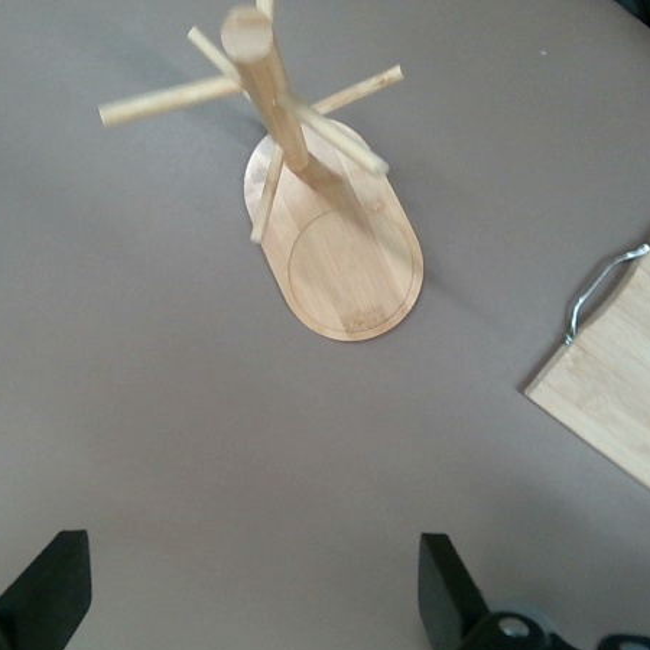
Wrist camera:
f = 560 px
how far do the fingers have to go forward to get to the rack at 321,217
386mm forward.
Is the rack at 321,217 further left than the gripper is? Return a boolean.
False
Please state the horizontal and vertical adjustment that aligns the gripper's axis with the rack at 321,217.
40mm right, 158mm up.
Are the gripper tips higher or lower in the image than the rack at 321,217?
Lower.
